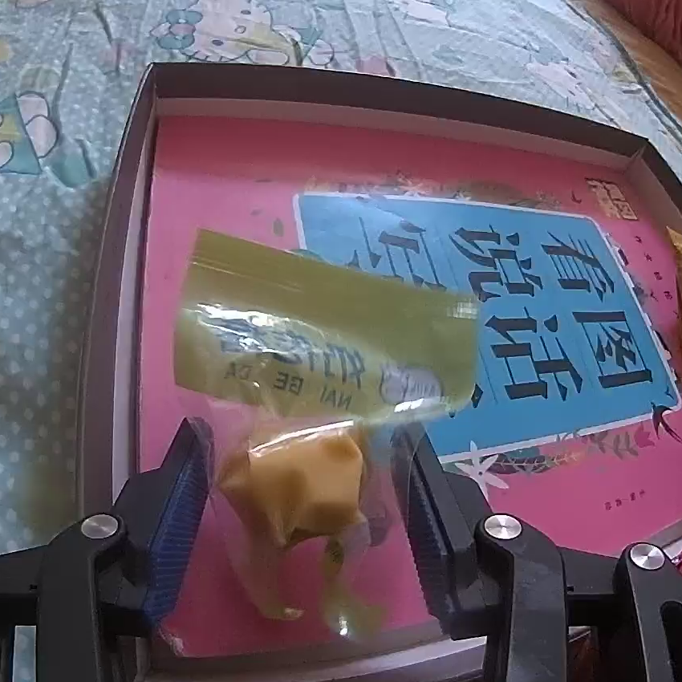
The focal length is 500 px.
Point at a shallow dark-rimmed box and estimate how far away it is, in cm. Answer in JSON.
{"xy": [176, 89], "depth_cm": 20.2}
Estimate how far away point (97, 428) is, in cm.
11.0
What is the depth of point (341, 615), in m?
0.111
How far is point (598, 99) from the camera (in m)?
0.347
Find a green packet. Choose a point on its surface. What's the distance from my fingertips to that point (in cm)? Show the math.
Where the fingertips would meet: at (306, 434), depth ~ 13.1 cm
Green packet: at (297, 335), depth ~ 10.8 cm
Forward = object depth - fingertip depth = 10.8 - 13.1 = -2.3 cm
Right of the fingertips ~ -0.2 cm
Down from the fingertips ~ -2.8 cm
Distance = sqrt(forward**2 + right**2 + down**2) = sqrt((-2.3)**2 + (-0.2)**2 + (-2.8)**2) = 3.6 cm
